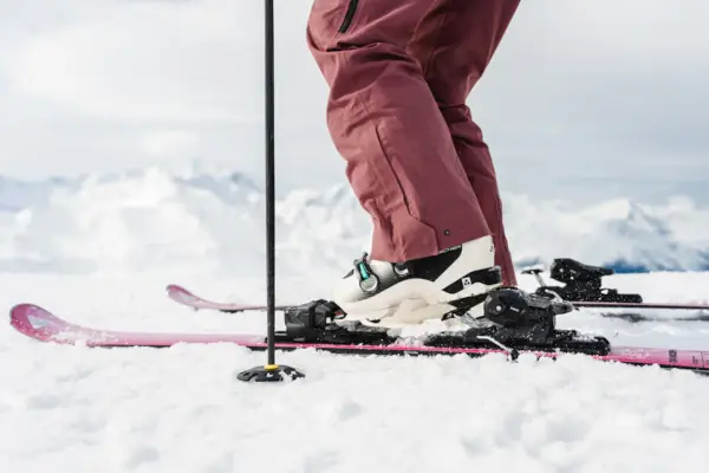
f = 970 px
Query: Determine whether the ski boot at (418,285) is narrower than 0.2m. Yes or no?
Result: Yes
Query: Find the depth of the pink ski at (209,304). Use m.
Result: ~2.13m
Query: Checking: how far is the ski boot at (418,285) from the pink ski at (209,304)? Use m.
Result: ~0.79m
